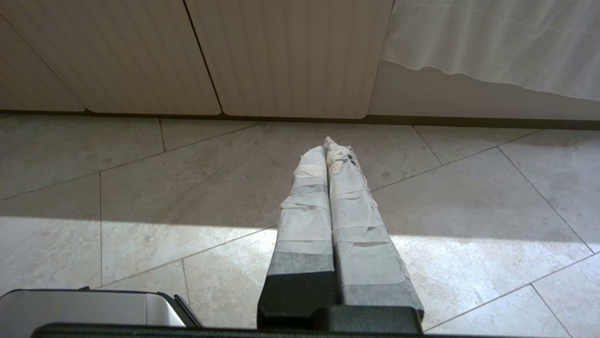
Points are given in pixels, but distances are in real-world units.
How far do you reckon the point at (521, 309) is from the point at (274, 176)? 647 mm
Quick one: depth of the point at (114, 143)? 922 mm
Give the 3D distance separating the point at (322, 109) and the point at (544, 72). 534 mm
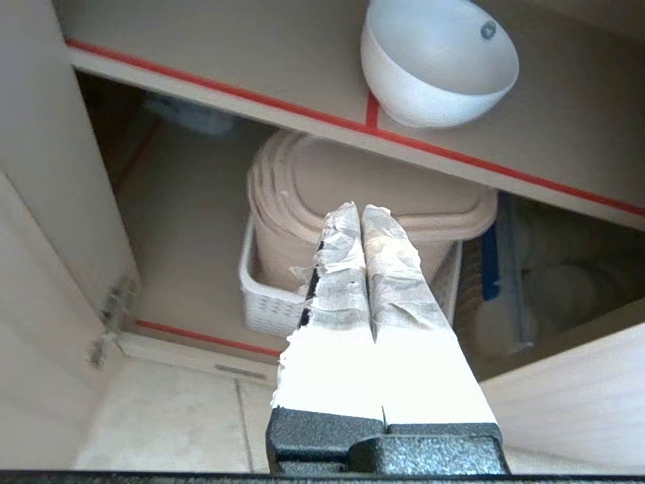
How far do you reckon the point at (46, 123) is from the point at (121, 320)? 317 mm
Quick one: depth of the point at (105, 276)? 490 mm
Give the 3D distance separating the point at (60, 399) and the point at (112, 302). 122 mm
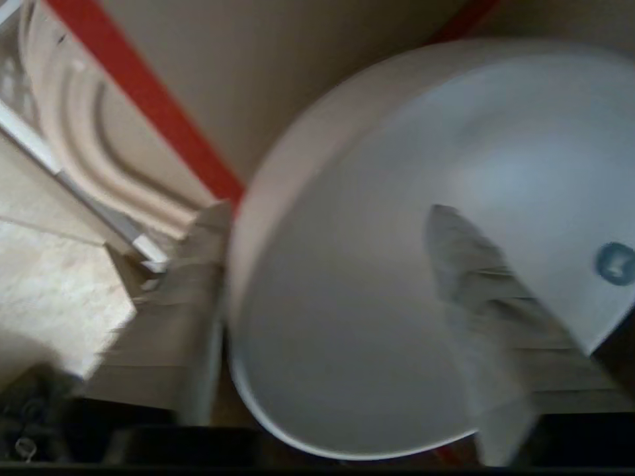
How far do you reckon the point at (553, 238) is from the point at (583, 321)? 33 mm
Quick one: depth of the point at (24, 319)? 592 mm
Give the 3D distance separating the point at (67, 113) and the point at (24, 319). 537 mm
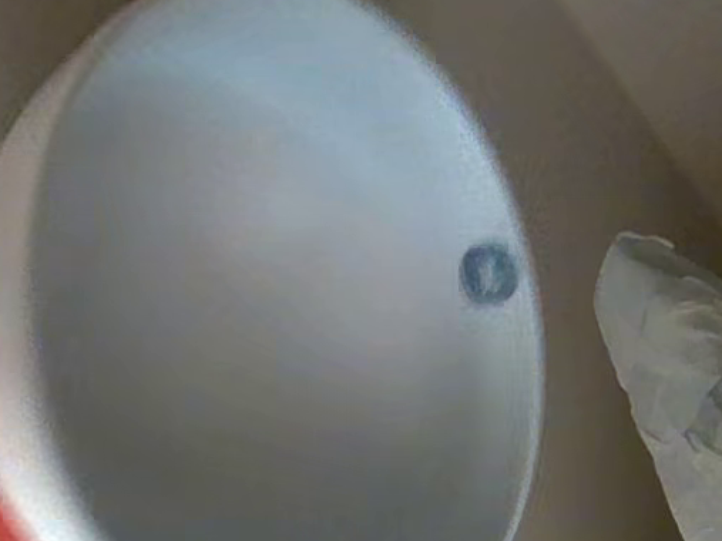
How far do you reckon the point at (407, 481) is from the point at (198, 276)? 57 mm
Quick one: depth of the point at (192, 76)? 168 mm
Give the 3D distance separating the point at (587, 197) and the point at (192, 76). 224 mm
